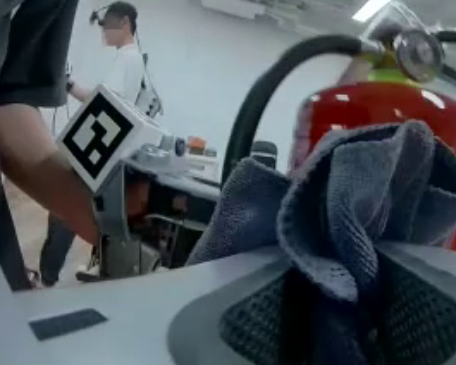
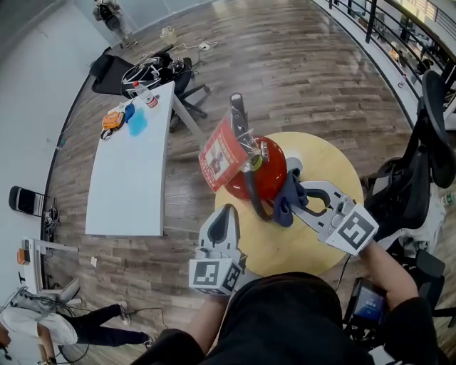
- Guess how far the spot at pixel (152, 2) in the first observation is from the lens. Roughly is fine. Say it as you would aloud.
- Four hundred two centimetres
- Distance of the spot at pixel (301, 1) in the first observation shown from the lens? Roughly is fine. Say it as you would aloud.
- Three hundred six centimetres
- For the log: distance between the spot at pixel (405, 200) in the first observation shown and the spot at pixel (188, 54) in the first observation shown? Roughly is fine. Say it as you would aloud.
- Four hundred sixty-two centimetres
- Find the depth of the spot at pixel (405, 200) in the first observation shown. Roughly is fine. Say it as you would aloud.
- Nine centimetres
